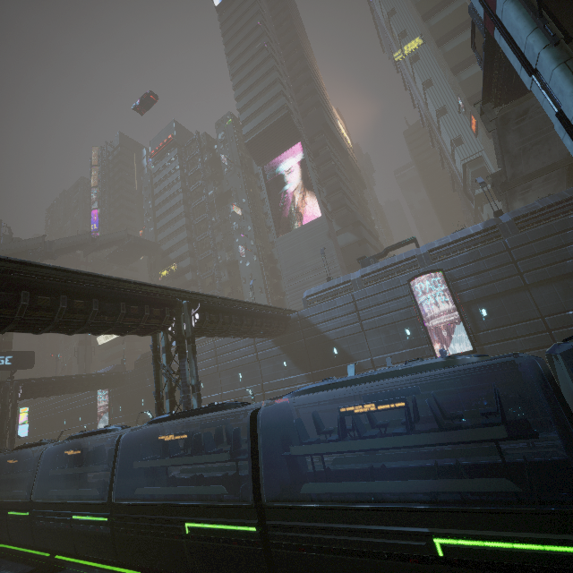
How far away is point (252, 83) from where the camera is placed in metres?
51.1

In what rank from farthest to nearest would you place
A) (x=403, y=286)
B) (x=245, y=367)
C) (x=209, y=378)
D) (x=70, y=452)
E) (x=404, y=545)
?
(x=209, y=378) > (x=245, y=367) > (x=403, y=286) > (x=70, y=452) > (x=404, y=545)

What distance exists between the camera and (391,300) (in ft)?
80.6

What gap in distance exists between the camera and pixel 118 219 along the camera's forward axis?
78250 millimetres

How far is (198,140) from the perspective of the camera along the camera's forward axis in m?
62.0

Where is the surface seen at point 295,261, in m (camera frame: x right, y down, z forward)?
(1.30, -3.76, 43.72)

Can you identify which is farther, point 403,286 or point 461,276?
point 403,286

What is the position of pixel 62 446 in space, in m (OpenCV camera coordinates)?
(-14.12, 10.06, 18.03)

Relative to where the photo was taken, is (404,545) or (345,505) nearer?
(404,545)

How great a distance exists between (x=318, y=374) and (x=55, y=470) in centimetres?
1941

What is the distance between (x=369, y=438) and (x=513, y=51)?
15.9 metres

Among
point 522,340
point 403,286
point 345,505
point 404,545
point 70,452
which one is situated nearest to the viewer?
point 404,545

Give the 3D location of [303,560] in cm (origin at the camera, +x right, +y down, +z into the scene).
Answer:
(48, 748, 781)

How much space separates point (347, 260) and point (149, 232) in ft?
158

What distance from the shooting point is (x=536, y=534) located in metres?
5.52

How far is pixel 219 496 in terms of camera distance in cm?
1069

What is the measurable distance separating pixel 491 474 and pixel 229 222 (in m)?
53.0

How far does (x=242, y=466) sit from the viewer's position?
12.2 metres

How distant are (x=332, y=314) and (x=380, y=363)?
607 cm

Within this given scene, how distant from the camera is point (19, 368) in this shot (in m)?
31.8

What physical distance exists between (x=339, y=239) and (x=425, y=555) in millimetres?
39815

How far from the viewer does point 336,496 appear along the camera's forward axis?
9922 mm
